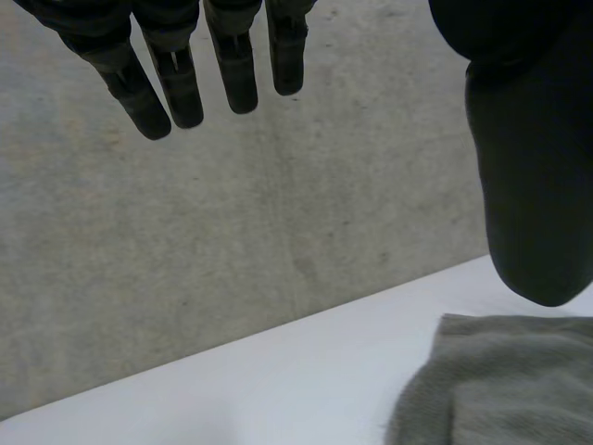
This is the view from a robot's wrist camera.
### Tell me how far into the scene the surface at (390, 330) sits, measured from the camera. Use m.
I'd estimate 0.636 meters.

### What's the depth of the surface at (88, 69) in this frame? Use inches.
Roughly 22.5 inches.

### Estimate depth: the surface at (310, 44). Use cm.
I'd say 68.5 centimeters.

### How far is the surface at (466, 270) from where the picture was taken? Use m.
It's about 0.824 meters away.

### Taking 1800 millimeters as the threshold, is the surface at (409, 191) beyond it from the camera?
No

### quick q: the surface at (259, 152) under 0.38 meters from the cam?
No

